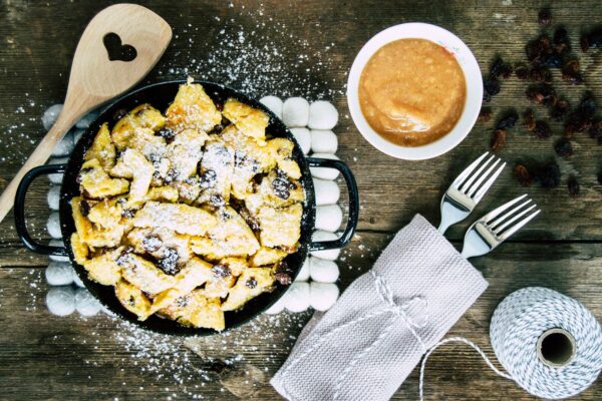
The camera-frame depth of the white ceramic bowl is 70 cm.
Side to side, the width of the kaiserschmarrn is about 17 cm.
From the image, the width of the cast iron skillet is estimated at 26 cm.
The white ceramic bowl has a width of 11 cm.
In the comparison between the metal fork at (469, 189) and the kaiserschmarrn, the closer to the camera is the kaiserschmarrn.
